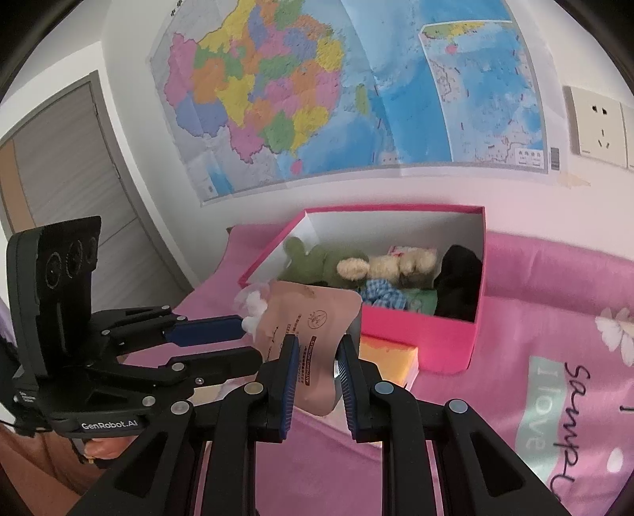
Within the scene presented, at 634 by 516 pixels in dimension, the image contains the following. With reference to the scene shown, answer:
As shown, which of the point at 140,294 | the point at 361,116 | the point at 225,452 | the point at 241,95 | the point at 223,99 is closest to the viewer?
the point at 225,452

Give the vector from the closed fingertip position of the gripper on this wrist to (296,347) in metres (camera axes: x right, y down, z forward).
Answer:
(-0.011, -0.006, -0.020)

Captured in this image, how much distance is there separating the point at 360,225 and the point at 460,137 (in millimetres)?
199

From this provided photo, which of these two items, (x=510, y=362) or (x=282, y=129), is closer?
(x=510, y=362)

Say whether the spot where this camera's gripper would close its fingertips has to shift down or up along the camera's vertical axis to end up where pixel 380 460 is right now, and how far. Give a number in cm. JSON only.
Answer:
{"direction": "down", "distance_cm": 12.2}

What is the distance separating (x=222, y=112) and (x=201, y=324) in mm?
505

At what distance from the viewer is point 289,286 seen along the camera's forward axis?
0.163 m

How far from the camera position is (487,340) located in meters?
0.218

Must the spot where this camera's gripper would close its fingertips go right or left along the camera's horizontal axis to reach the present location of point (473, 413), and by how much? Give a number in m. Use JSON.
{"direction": "right", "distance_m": 0.048}

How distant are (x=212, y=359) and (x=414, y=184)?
32.5 centimetres

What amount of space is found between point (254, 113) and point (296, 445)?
0.528 metres

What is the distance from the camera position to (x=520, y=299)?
23.2 centimetres

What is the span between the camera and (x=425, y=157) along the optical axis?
0.273 meters

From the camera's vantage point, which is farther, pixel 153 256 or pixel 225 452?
pixel 153 256

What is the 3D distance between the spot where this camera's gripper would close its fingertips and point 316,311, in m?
0.020

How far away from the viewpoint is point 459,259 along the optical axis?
0.207 metres

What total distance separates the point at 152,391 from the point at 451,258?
25.9 centimetres

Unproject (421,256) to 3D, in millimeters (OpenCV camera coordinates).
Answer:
(109, -24, 243)

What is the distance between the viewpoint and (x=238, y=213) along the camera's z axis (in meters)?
0.650

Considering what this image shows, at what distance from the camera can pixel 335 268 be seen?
32.2 cm

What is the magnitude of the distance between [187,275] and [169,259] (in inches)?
6.40

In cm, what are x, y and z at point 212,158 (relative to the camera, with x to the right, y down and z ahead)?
(-28.7, -32.6, 56.0)

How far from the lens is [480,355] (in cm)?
21.0

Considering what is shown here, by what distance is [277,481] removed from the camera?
176 millimetres

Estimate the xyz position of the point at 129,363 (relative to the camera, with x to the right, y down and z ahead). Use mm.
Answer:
(-420, 186, 400)

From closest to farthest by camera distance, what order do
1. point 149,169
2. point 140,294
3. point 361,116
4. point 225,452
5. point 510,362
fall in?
point 225,452 < point 510,362 < point 361,116 < point 149,169 < point 140,294
